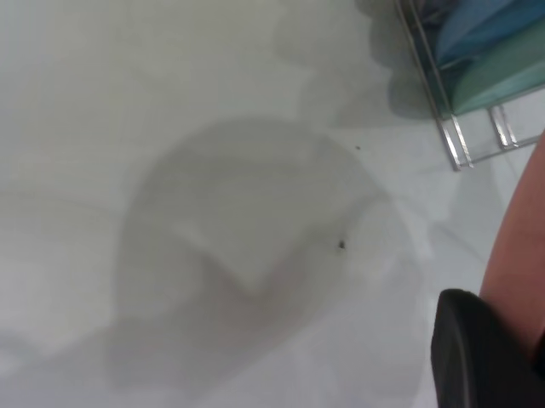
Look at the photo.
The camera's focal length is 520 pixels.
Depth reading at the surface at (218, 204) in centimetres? 23.9
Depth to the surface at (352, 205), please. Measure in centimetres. 30.1
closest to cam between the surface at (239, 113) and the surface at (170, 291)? surface at (170, 291)
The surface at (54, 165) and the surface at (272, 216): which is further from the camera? surface at (272, 216)
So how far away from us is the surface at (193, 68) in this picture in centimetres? 24.3
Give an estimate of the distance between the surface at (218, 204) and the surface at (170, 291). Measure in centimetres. 4.6
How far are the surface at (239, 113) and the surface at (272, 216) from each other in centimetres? 5.3
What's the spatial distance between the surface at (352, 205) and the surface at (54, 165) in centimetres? 16.5
